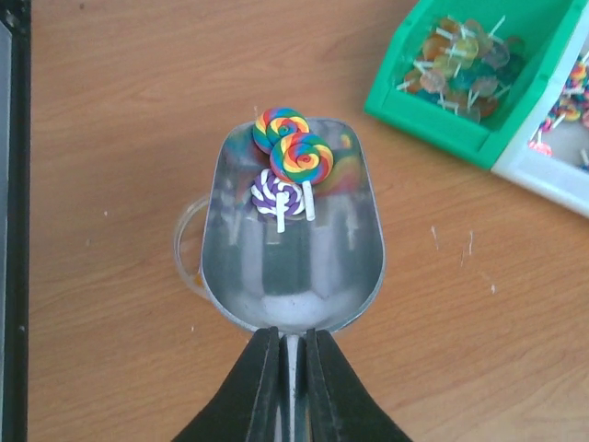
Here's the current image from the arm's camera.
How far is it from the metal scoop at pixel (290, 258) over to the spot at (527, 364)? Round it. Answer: Approximately 24 centimetres.
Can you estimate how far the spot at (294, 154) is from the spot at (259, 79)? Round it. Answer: About 27 centimetres apart.
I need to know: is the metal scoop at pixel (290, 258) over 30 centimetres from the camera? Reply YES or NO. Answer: NO
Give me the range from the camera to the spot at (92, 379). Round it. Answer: 27 centimetres or so.
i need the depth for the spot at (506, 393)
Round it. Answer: It's 26 centimetres away.
